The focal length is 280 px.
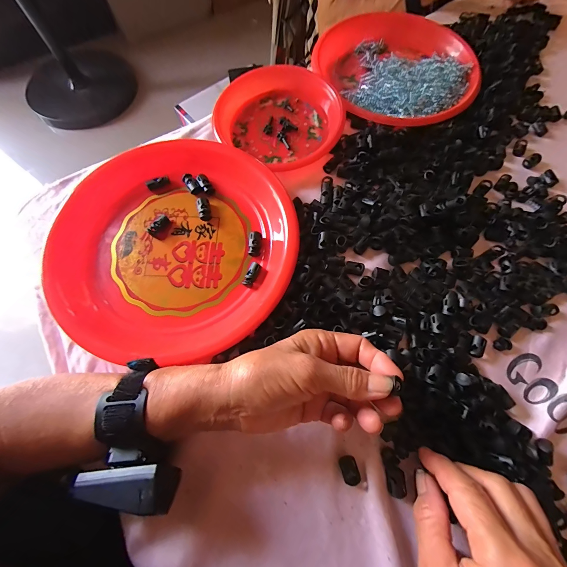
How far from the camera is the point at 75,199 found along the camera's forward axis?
316mm

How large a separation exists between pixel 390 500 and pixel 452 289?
0.206 meters

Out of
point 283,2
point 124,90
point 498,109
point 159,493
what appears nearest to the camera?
point 159,493

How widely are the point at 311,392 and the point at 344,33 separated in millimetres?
523

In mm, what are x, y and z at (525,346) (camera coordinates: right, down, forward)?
(242, 63, 280)

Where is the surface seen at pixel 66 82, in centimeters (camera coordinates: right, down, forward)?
(-78.5, -72.6, 101.1)

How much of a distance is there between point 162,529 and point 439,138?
497 millimetres

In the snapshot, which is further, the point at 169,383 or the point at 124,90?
the point at 124,90

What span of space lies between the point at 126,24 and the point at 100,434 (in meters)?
1.523

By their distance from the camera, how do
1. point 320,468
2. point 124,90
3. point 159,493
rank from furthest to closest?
point 124,90
point 320,468
point 159,493

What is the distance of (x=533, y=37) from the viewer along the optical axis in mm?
418

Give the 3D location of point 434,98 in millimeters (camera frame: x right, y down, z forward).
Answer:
(199, -243, 369)

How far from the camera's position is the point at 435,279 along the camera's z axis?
300mm

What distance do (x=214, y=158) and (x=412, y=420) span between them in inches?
13.85

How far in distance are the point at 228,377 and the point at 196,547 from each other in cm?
14.6

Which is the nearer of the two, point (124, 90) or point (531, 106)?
point (531, 106)

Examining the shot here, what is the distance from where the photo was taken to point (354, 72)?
0.410 metres

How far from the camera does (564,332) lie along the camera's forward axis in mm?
282

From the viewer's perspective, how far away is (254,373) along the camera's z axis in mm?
195

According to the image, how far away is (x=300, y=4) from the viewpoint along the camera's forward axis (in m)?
0.621

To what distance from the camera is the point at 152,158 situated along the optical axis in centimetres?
33.4

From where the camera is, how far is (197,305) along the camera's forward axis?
295 millimetres

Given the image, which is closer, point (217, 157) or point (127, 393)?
point (127, 393)
